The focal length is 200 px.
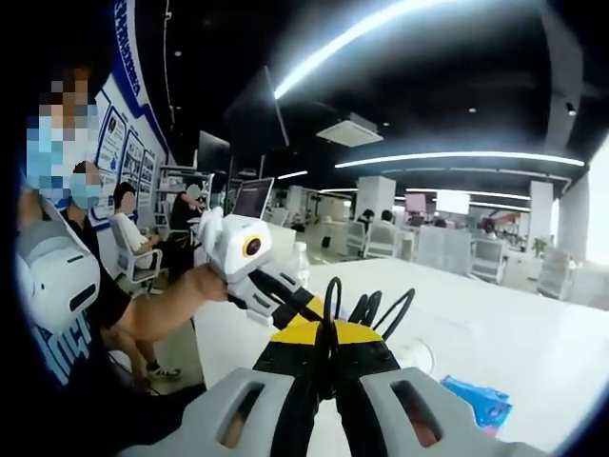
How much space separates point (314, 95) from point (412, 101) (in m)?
1.475

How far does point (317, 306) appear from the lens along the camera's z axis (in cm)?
22.9

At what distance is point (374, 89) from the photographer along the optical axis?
2.247 metres

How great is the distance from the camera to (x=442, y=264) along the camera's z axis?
1.372m

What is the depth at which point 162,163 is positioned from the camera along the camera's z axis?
355.1 cm

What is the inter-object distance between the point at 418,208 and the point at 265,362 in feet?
12.987

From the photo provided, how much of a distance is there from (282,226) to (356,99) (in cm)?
223.3

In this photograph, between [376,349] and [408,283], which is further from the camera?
[408,283]

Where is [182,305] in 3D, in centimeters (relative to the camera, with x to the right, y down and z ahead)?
(-20.6, 10.5, 22.3)

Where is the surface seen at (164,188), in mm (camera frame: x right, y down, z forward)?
(-3875, -1060, 3624)

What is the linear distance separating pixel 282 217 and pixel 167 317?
2782mm

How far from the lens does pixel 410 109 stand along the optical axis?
2527 mm

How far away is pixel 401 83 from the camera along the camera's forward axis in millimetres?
1978

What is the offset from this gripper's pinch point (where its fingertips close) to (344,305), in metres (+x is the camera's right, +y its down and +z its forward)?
(0.046, 0.155, 0.427)

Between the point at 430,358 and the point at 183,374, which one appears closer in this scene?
the point at 430,358

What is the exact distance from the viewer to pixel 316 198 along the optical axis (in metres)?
5.516

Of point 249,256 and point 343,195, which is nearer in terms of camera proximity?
point 249,256

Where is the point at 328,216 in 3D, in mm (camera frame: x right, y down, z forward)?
(98, -419, 5459)

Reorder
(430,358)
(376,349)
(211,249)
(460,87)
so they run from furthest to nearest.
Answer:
(460,87), (430,358), (211,249), (376,349)

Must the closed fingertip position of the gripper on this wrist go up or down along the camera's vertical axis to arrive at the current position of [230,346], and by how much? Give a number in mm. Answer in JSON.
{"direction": "down", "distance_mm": 160}

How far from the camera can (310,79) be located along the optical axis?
2169 millimetres

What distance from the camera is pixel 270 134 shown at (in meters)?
0.727

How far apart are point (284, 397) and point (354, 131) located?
3.706 m

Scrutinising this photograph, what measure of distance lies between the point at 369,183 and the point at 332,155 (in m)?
1.259

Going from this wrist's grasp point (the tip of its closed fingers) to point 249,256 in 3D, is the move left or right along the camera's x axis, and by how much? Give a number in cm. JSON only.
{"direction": "left", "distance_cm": 9.7}

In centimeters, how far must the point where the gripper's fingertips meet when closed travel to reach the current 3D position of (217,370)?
27.0

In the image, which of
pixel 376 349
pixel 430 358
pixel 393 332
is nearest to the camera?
pixel 376 349
